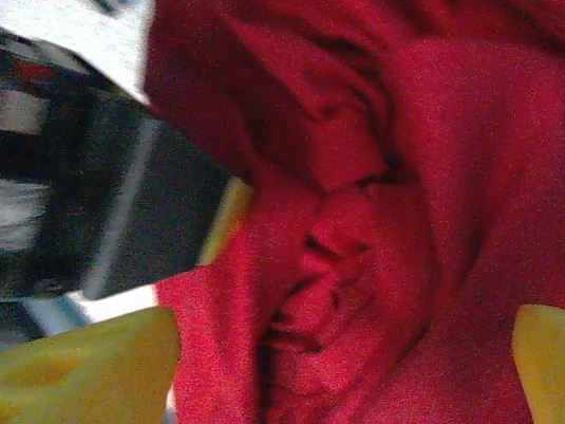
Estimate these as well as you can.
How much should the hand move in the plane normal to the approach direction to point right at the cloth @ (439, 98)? 0.034 meters to the right, then 0.032 meters up
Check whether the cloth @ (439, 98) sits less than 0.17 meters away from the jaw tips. yes
